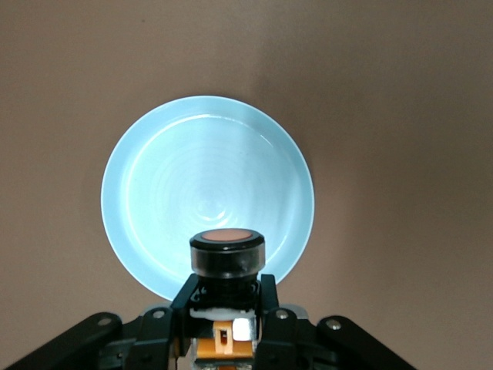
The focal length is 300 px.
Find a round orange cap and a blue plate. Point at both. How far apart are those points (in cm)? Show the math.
Round orange cap: at (227, 235), depth ≈ 14.3 cm
Blue plate: at (155, 186), depth ≈ 27.0 cm
Offset across the image ≈ 7.9 cm
Depth offset = 27.0 − 14.3 = 12.7 cm
Straight-line distance = √(offset across the image² + depth offset²) = √(7.9² + 12.7²) = 15.0 cm
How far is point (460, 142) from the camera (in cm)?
26.5
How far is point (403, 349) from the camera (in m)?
0.29
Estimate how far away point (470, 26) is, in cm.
25.6
